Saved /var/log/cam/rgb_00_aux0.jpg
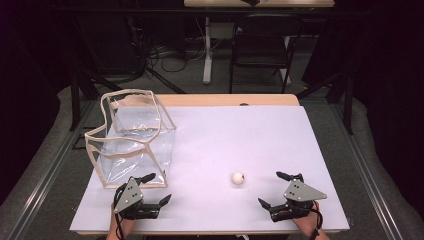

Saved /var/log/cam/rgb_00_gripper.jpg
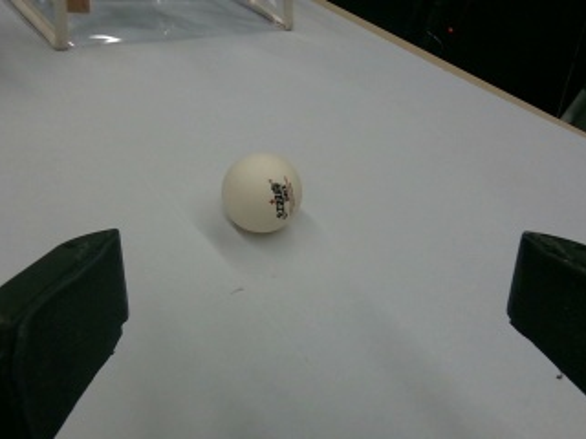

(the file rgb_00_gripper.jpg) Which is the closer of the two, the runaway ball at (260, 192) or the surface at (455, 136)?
the runaway ball at (260, 192)
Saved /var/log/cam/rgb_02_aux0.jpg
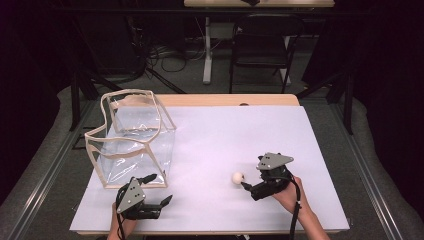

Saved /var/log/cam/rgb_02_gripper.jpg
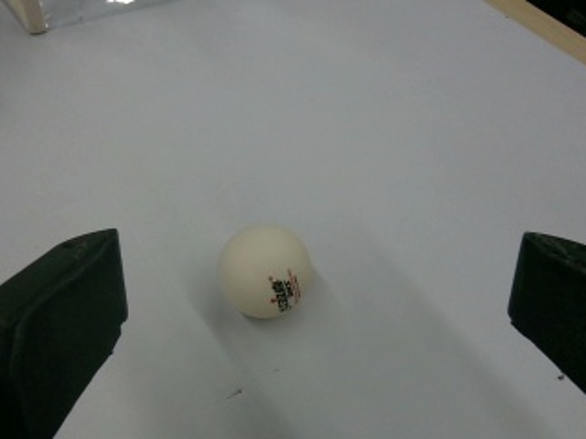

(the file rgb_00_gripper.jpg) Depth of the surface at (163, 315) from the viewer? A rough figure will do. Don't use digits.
sixteen centimetres
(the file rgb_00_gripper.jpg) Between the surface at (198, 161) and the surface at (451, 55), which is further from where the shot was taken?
the surface at (451, 55)
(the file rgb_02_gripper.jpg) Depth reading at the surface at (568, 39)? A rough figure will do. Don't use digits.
forty centimetres
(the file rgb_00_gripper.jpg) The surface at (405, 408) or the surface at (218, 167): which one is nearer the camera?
the surface at (405, 408)
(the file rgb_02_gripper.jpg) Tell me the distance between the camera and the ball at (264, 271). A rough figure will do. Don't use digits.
fifteen centimetres
